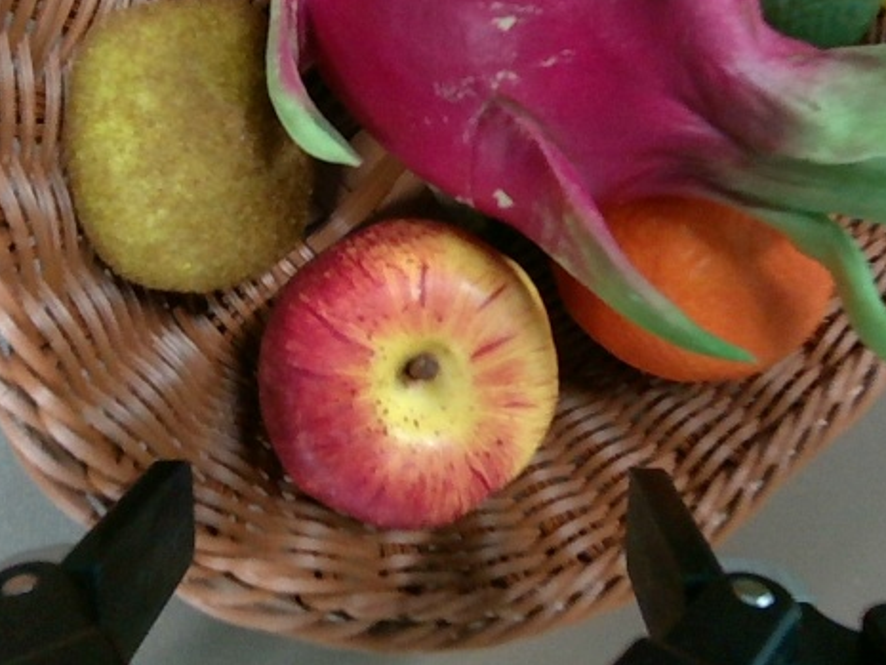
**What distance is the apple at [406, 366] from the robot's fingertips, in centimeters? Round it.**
From the fingertips, the distance to the apple at [406, 366] comes to 3 cm.

